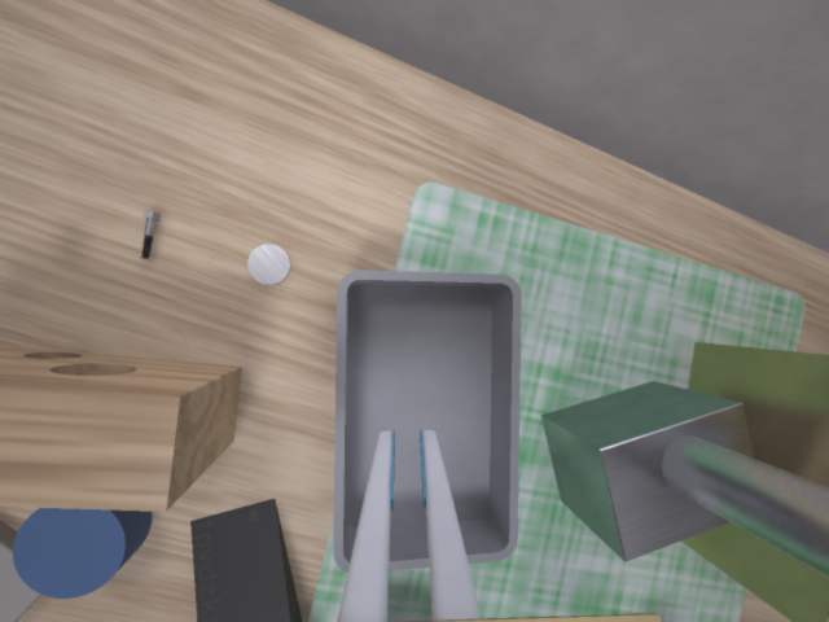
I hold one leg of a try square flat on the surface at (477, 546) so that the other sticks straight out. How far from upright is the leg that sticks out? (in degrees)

~90°

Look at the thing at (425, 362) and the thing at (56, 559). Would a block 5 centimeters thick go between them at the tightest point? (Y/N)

Y

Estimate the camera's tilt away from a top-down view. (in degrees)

~8°

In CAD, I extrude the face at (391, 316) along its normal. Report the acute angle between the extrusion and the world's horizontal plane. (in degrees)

~90°

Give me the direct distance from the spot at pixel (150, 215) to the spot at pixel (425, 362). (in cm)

~15 centimeters

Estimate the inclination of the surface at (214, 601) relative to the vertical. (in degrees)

~72°

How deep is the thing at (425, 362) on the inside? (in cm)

~3 centimeters

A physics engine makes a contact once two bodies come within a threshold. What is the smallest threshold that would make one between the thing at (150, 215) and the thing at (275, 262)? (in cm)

~4 centimeters

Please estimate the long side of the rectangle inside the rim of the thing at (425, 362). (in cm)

~12 centimeters

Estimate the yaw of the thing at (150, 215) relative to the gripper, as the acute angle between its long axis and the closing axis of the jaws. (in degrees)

~80°

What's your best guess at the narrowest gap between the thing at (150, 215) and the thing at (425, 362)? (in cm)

~9 centimeters

